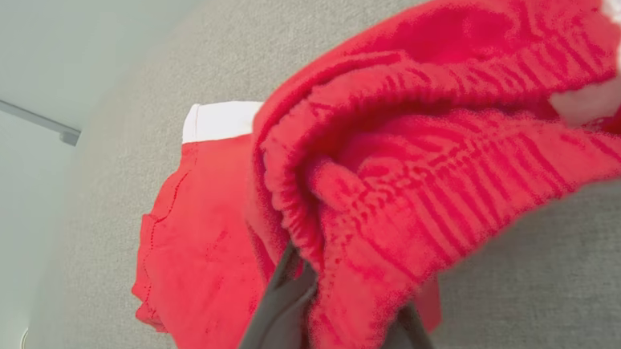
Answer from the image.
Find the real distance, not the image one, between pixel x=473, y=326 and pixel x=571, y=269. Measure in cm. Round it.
Around 3 centimeters.

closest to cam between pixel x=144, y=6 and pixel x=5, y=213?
Pixel x=144, y=6.

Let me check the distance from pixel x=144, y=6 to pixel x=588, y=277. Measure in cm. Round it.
Around 93 centimeters.

